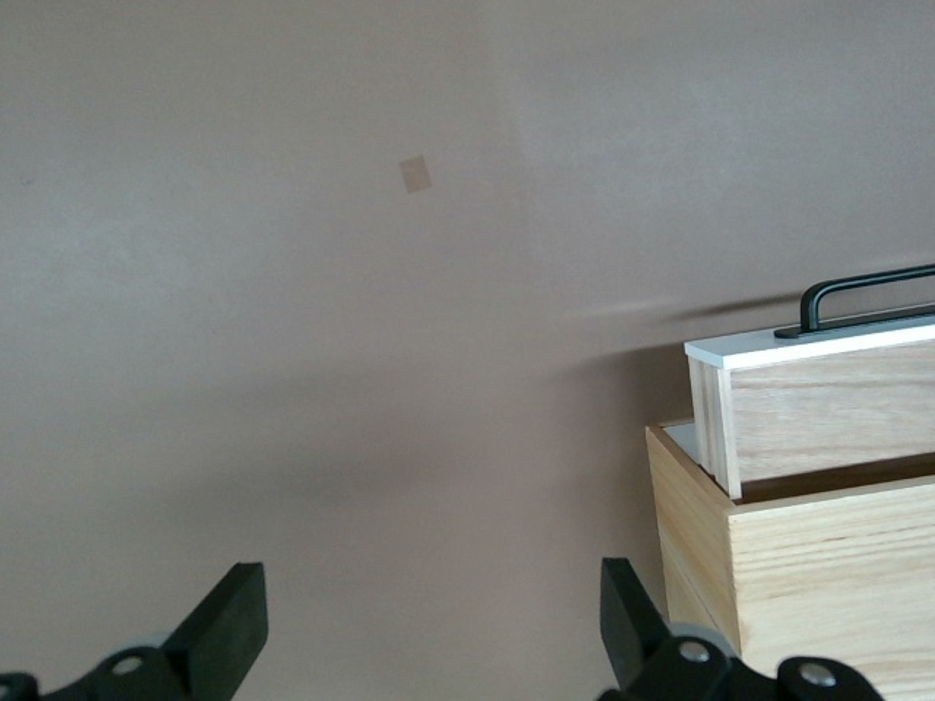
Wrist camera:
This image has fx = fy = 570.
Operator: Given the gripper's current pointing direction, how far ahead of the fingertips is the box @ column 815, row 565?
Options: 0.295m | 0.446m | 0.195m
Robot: 0.195m
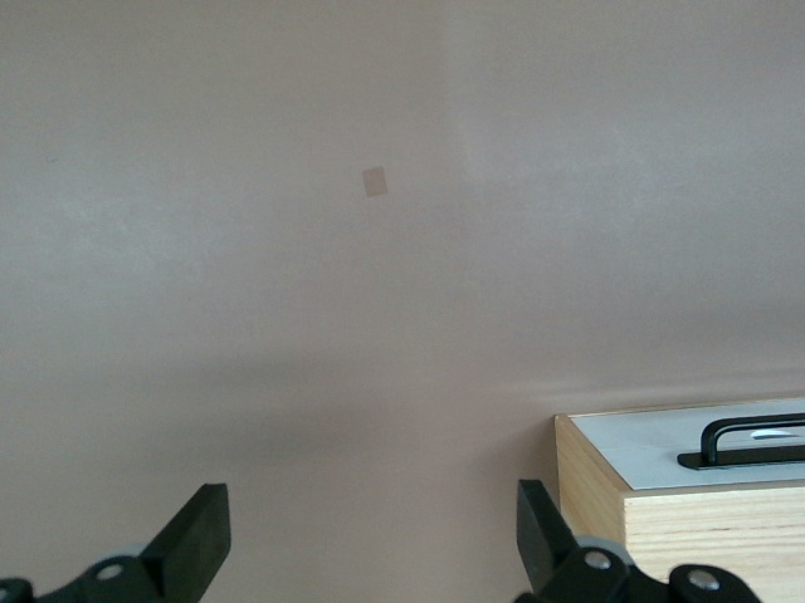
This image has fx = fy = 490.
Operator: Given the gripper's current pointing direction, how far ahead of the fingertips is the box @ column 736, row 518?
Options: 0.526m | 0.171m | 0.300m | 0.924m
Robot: 0.171m
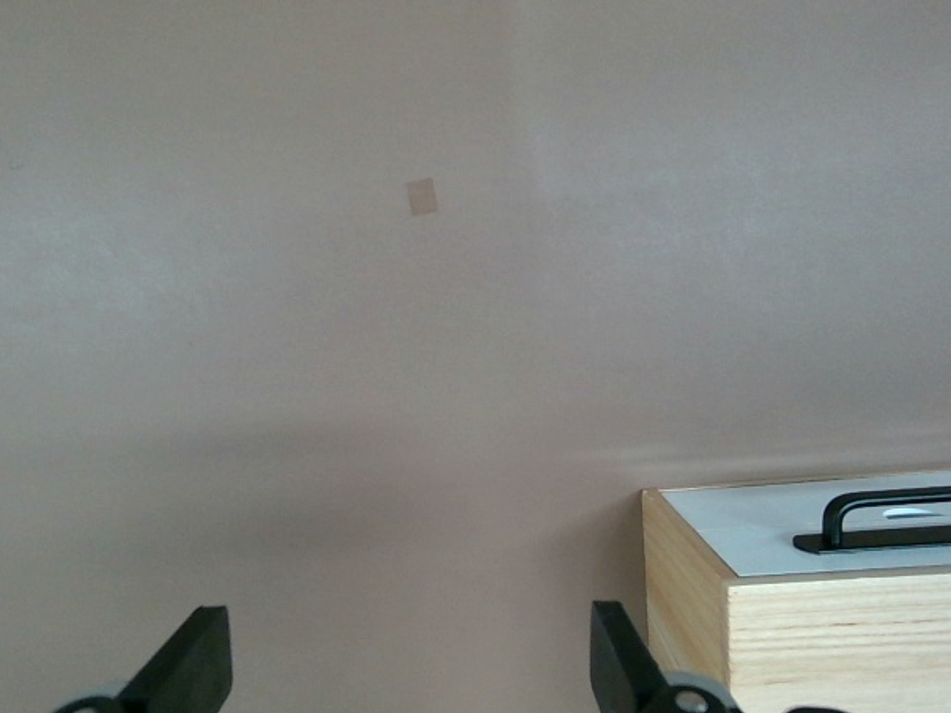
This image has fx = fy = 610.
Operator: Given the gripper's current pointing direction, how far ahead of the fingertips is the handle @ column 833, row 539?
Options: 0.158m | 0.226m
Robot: 0.226m
